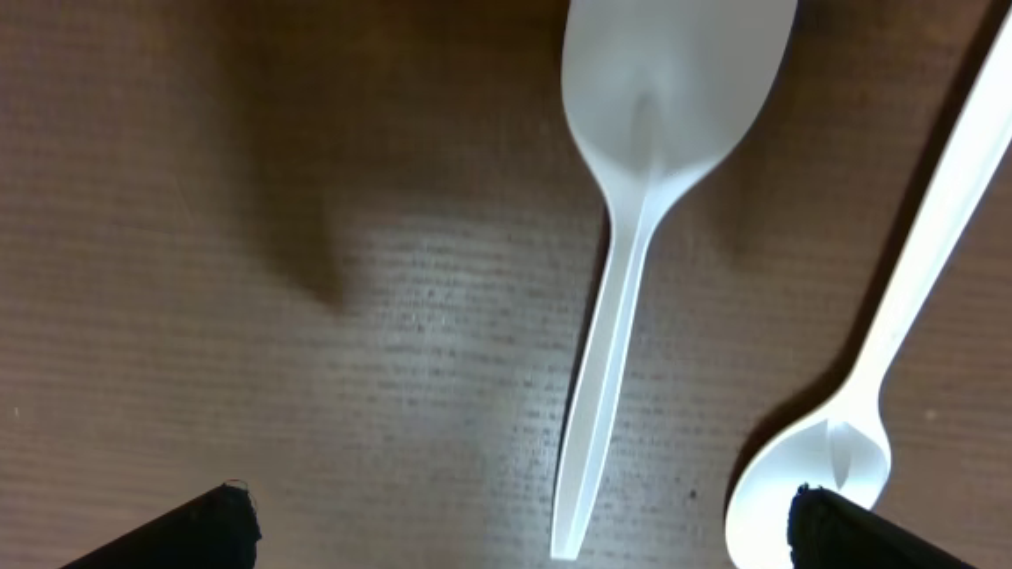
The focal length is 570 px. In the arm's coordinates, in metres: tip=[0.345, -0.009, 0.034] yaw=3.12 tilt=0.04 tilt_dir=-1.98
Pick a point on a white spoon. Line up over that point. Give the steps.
White spoon: pixel (830, 453)
Where the gripper would land: (508, 378)
Gap right in the picture ≈ 0.079 m
Gap up in the picture ≈ -0.016 m
Picture right, in the arm's axes = (cos(yaw), sin(yaw)) = (cos(3.12), sin(3.12)) = (-1.000, 0.022)
Picture up, in the arm's axes = (-sin(yaw), cos(yaw)) = (-0.022, -1.000)
Move = gap right × picture right + gap up × picture up = 0.079 × (-1.000, 0.022) + (-0.016) × (-0.022, -1.000) = (-0.079, 0.018) m
New position = tip + move = (0.345, -0.009) + (-0.079, 0.018) = (0.266, 0.009) m
Length of the move = √((-0.079)² + 0.018²) = 0.081 m
Lined up before moving (within 0.02 m)? 0.081 ≥ 0.02, so no
